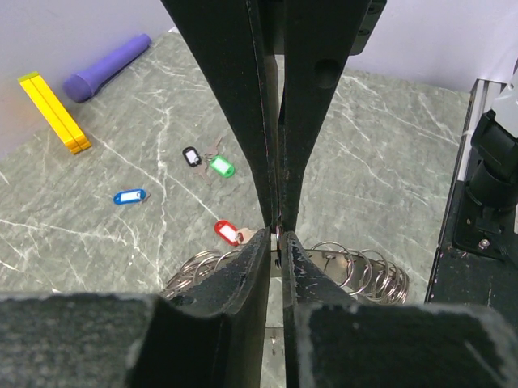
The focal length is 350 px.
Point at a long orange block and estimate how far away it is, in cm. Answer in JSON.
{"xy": [53, 111], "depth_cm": 56.6}
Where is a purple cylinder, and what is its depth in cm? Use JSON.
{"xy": [107, 67], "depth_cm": 70.7}
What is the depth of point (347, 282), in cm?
42.0
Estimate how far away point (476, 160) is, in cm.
53.6
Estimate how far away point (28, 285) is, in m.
0.448
